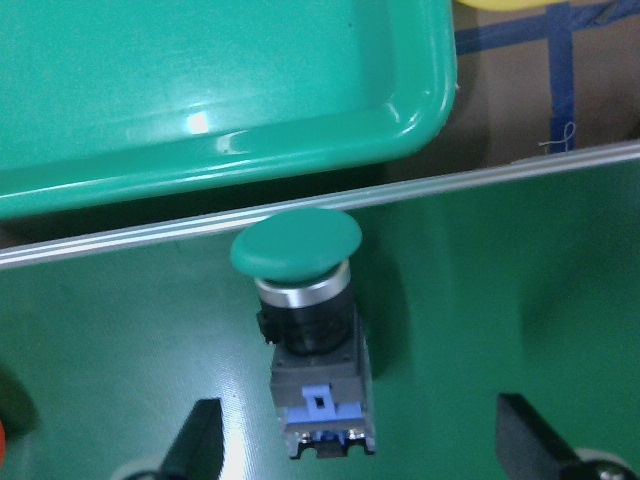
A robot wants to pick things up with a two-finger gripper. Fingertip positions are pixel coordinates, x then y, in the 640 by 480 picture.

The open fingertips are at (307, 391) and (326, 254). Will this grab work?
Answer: No

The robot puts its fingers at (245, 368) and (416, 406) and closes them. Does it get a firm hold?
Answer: Yes

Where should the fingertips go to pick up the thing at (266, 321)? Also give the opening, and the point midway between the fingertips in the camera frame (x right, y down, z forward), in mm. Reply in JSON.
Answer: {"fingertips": [[241, 331], [394, 320]], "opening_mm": 54, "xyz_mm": [-2, 30, 161]}

